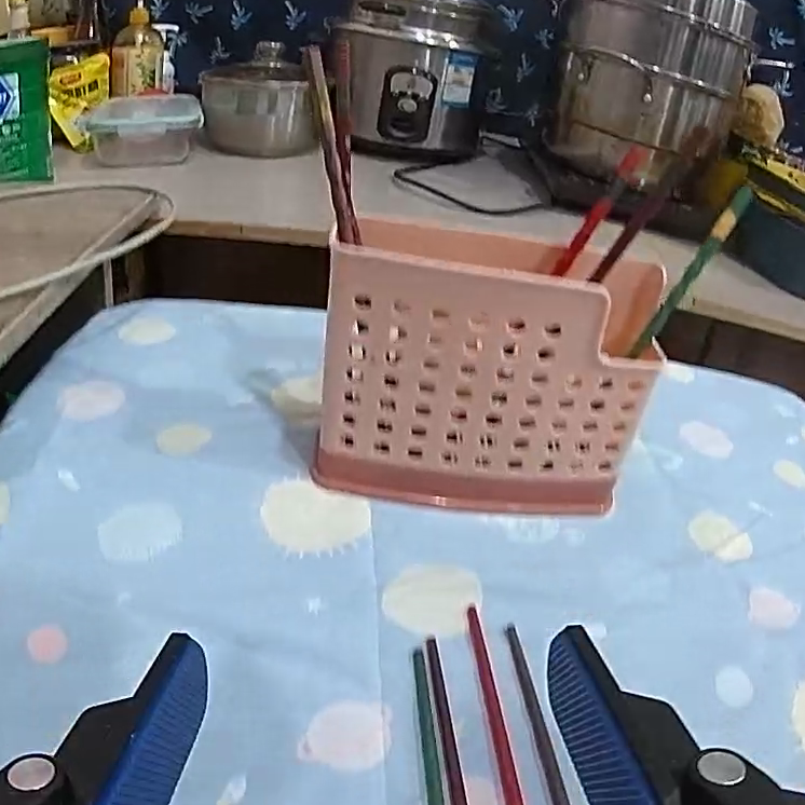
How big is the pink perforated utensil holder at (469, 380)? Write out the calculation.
Actual size ≈ 15.8 cm
Edges: (474, 509), (504, 234)
Apparent size = √((504 - 474)² + (509 - 234)²) = 277 px
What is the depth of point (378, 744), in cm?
26.3
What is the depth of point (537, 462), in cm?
36.6
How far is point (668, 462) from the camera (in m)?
0.443
